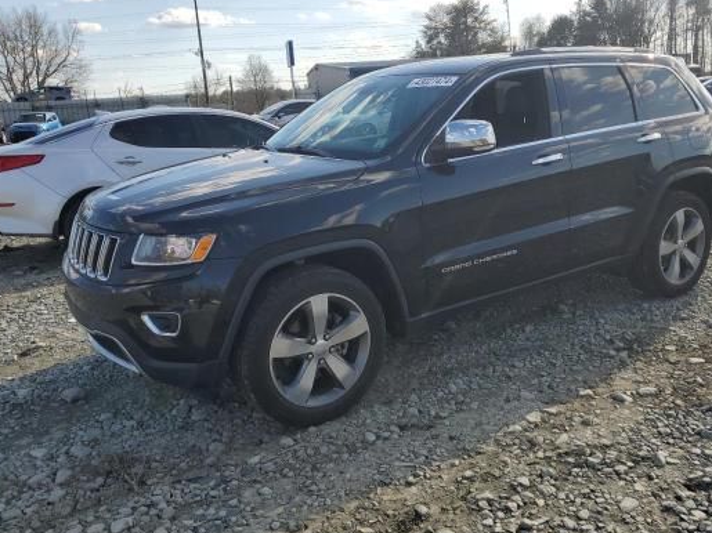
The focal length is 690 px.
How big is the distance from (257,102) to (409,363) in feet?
179

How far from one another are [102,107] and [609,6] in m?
45.6

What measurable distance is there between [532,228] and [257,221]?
5.94 ft

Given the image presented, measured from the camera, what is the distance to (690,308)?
4.97 meters

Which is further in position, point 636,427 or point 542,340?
point 542,340

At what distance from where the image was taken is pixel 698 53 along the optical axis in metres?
69.2

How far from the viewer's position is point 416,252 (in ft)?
12.3

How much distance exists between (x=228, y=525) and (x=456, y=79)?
2.75 m

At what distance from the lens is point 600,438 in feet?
10.9

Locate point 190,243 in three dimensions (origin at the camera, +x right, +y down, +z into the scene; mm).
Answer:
(-772, -107, 3246)

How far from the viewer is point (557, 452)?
324 cm

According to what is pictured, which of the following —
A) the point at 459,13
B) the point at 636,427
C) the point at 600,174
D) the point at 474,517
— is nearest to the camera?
the point at 474,517

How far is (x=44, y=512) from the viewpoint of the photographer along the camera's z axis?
309cm

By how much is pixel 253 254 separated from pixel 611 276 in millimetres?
3598

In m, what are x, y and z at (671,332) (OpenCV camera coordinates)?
(2.14, 0.45, 4.58)

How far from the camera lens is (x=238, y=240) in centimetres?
326

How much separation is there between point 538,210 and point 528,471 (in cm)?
174

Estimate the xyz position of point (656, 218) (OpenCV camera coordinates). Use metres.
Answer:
(2.18, -0.35, 4.89)

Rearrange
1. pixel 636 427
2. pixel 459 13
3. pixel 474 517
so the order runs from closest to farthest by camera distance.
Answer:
pixel 474 517, pixel 636 427, pixel 459 13

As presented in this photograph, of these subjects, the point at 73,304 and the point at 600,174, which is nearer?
the point at 73,304

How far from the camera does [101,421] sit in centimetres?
387

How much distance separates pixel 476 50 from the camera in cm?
6051

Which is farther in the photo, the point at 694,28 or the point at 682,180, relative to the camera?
the point at 694,28
